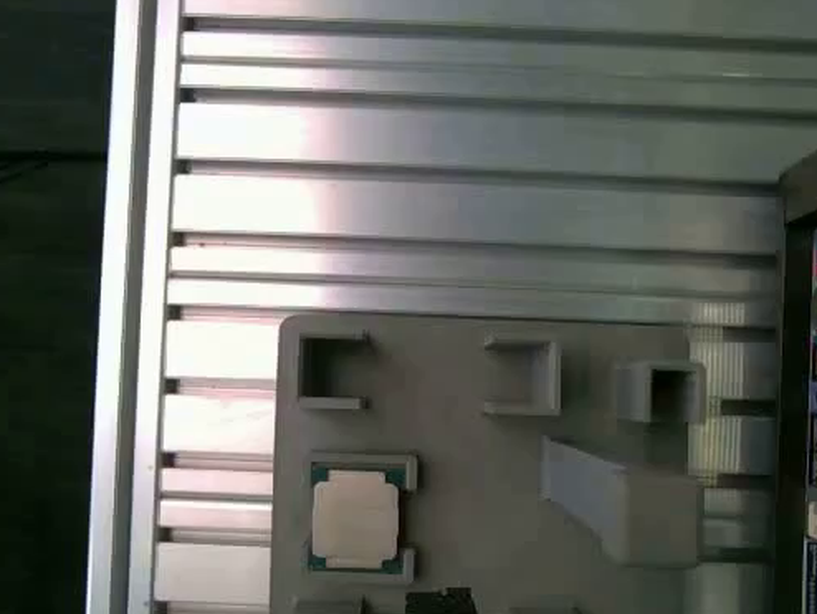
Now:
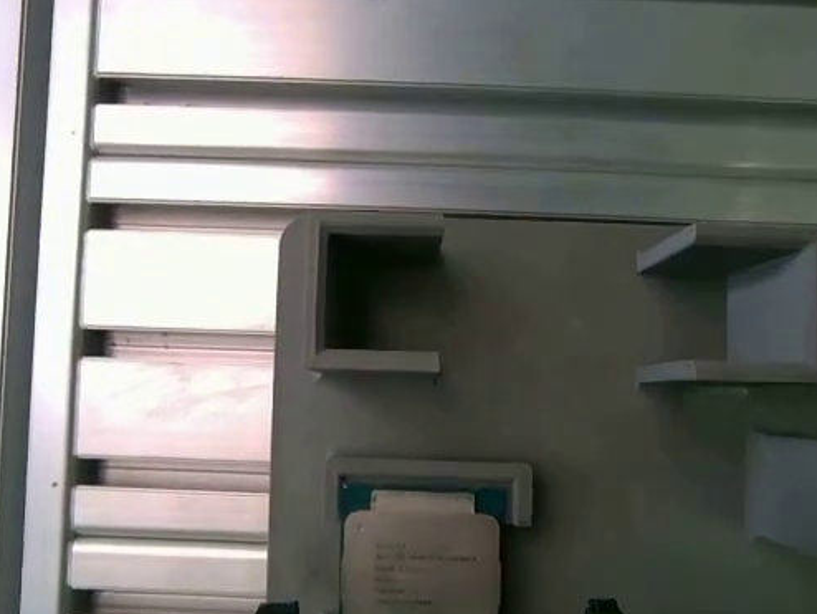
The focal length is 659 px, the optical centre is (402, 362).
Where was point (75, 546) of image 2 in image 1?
[162, 502]
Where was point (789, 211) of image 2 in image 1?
[573, 310]
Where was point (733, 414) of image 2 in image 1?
[535, 428]
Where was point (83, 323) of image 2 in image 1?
[165, 375]
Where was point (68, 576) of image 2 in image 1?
[158, 520]
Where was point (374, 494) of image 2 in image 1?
[330, 472]
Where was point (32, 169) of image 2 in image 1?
[135, 286]
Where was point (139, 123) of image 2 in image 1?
[197, 258]
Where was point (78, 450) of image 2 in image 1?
[163, 448]
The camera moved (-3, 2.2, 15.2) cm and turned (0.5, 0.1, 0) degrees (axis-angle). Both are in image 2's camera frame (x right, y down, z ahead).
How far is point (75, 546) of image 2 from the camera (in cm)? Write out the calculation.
Match in image 1: (162, 502)
Lens distortion: small
Without the rotation = (162, 502) rotated by (-0.5, -0.1, 0) degrees = (160, 508)
Shift in x = 160 - 75 = 85 px
Pixels from centre = 160 - 402 = -242 px
Depth = (focal length * move right - pixels from centre * move ahead) / shift = (659 * (-3) - (-242) * 15.2) / 85 = (-1977 - (-3678.4)) / 85 = 1701.4 / 85 = 20.0 cm
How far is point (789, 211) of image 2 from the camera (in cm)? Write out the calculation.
Match in image 1: (573, 310)
Lens distortion: small
Without the rotation = (573, 310) rotated by (-0.5, -0.1, 0) degrees = (572, 316)
Shift in x = 572 - 789 = -217 px
Pixels from centre = 572 - 402 = 170 px
Depth = (focal length * move right - pixels from centre * move ahead) / shift = (659 * (-3) - 170 * 15.2) / (-217) = (-1977 - 2584) / (-217) = -4561 / (-217) = 21.0 cm
